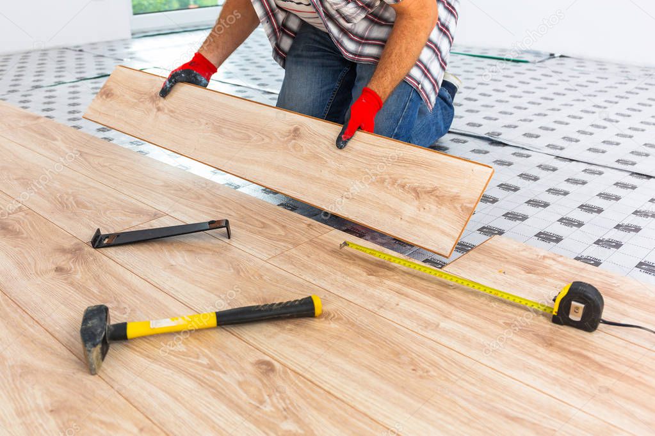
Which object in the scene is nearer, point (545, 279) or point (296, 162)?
point (545, 279)

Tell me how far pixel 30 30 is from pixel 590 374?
206 inches

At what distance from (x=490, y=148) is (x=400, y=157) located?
1.47 meters

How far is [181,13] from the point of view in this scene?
6.15 meters

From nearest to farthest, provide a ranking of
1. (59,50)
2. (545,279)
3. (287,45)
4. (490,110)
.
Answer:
1. (545,279)
2. (287,45)
3. (490,110)
4. (59,50)

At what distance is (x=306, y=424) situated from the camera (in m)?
0.82

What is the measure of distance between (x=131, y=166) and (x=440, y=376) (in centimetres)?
123

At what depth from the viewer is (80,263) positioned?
1.24 meters

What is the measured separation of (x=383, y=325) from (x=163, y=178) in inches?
36.8

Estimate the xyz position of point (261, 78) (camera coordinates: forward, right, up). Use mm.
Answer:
(4016, -468, 988)

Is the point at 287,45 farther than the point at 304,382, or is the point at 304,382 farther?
the point at 287,45

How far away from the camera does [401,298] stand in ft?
3.72

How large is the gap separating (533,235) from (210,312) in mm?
1233

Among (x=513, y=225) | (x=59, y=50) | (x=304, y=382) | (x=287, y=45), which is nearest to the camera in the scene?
(x=304, y=382)

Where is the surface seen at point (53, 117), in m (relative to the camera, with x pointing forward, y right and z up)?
(3.00, -1.45, 0.53)

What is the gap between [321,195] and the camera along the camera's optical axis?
1463 mm

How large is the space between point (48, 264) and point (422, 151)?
2.89ft

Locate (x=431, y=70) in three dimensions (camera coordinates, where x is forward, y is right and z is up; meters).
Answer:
(2.12, 0.39, 0.55)

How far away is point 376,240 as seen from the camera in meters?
1.82

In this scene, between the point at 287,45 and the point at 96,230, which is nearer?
the point at 96,230

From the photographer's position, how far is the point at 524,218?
6.57 feet

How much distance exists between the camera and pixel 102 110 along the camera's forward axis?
2.09 metres

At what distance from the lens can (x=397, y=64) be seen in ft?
5.70
